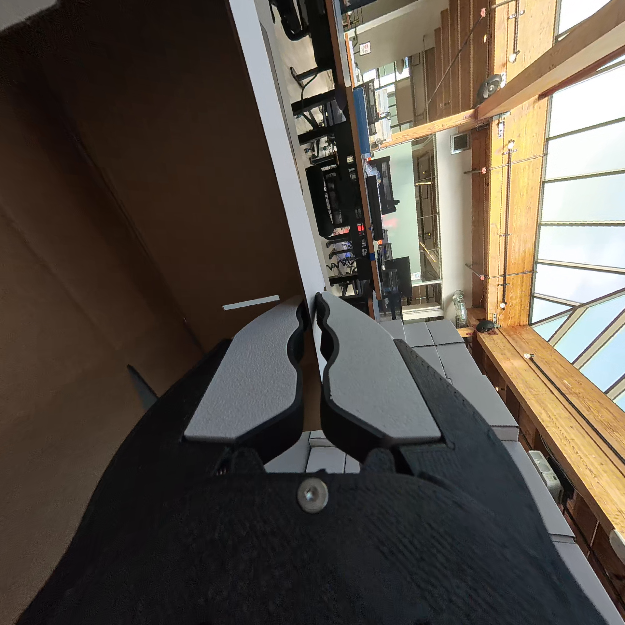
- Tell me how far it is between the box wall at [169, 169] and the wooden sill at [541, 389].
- roughly 21.1 ft
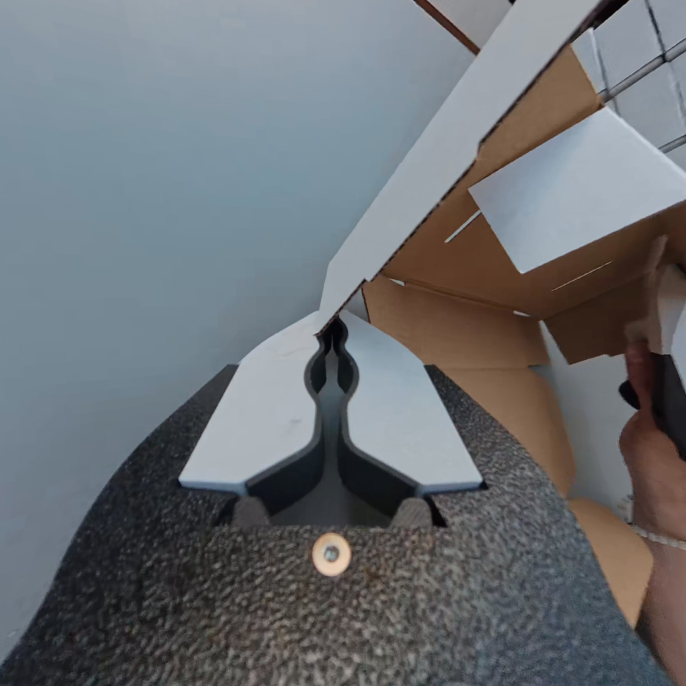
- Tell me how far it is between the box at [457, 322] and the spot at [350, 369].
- roughly 0.5 ft
